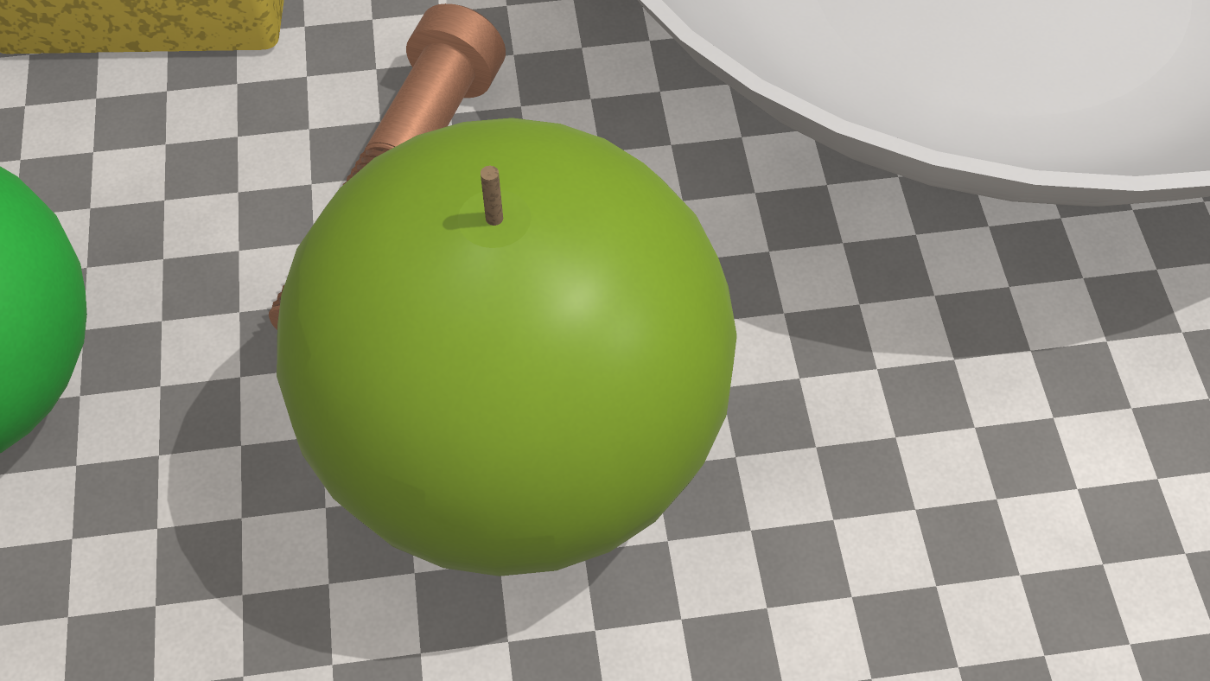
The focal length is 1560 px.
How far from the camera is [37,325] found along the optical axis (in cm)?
24.8

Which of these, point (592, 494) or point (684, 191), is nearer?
point (592, 494)

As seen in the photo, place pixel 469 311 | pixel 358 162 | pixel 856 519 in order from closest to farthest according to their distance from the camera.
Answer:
pixel 469 311, pixel 856 519, pixel 358 162

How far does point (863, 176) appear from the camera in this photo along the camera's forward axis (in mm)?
310

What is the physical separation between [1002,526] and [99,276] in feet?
0.566

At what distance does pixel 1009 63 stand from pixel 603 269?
0.139m

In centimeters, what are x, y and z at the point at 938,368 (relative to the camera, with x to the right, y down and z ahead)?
(6.1, 0.5, 28.5)

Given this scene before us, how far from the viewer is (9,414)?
25.1 centimetres

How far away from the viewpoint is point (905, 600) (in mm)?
260

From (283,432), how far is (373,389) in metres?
0.066

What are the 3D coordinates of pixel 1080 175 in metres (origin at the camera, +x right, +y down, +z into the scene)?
(0.076, -0.026, 0.249)

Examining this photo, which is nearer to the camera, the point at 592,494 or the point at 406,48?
the point at 592,494

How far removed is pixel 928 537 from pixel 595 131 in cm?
10.7

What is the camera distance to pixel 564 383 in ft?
0.705

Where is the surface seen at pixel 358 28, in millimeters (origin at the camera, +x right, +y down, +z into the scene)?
(-52, -66, 332)

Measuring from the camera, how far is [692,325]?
226mm

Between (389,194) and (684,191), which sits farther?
(684,191)

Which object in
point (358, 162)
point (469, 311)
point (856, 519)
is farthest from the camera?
point (358, 162)

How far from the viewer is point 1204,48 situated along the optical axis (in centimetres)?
32.1

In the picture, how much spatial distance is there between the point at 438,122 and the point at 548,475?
0.350 ft

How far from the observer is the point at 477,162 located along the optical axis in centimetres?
22.8

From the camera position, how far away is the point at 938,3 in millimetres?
330

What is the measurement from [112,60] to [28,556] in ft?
0.374
